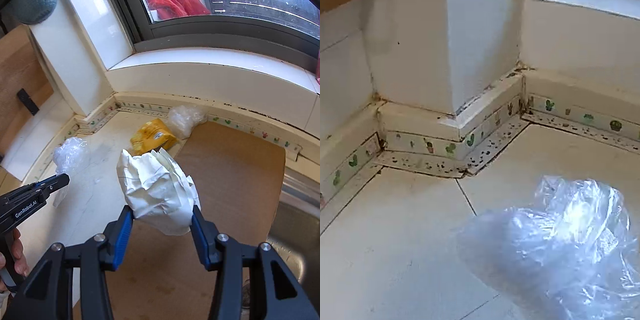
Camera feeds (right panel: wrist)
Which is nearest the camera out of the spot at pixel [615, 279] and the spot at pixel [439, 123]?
For the spot at pixel [615, 279] versus the spot at pixel [439, 123], closer to the camera is the spot at pixel [615, 279].
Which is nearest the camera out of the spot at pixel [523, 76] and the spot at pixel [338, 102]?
For the spot at pixel [523, 76] versus the spot at pixel [338, 102], closer to the camera is the spot at pixel [338, 102].
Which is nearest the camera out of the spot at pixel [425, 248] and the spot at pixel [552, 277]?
For the spot at pixel [425, 248] versus the spot at pixel [552, 277], closer to the camera is the spot at pixel [552, 277].
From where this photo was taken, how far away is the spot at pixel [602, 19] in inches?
Looking through the camera, the spot at pixel [602, 19] is about 11.1 inches away.
